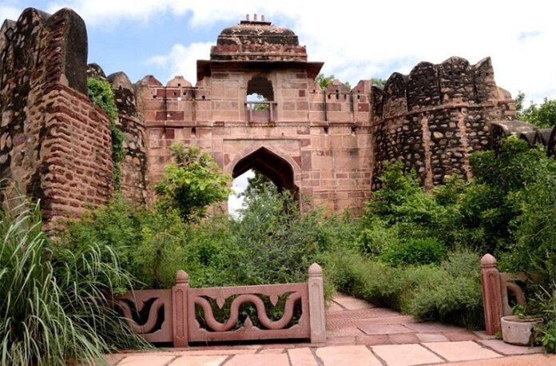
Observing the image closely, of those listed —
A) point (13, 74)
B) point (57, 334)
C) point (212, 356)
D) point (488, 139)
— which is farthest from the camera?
point (488, 139)

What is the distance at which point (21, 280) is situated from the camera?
4164 mm

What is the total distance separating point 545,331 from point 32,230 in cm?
473

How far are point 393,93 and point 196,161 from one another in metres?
6.23

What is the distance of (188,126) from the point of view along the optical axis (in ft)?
45.3

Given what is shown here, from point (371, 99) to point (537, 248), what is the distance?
10.2 m

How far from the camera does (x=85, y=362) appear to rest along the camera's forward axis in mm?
4207

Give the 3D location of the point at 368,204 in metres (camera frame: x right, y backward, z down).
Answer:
(2.39, -13.19, 0.56)

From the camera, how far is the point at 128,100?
42.4 ft

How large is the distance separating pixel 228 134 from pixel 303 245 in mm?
7893

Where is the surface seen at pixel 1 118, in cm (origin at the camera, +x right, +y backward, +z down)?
(-379, -686, -88)

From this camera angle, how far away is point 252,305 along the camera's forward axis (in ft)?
17.9

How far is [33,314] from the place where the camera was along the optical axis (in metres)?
4.11

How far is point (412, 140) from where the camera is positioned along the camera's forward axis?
1361 centimetres

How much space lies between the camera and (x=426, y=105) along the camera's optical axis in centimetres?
1357

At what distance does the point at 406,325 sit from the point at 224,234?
8.96 ft

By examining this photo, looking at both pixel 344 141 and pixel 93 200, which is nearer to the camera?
pixel 93 200

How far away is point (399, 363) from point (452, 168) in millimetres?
9818

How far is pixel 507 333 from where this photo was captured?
477cm

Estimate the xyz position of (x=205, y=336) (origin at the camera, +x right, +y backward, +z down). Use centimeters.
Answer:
(-74, -512, 158)

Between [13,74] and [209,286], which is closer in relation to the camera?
[209,286]

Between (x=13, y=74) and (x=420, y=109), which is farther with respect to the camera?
(x=420, y=109)

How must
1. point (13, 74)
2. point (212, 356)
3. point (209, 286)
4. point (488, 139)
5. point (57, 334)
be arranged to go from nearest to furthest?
point (57, 334) < point (212, 356) < point (209, 286) < point (13, 74) < point (488, 139)
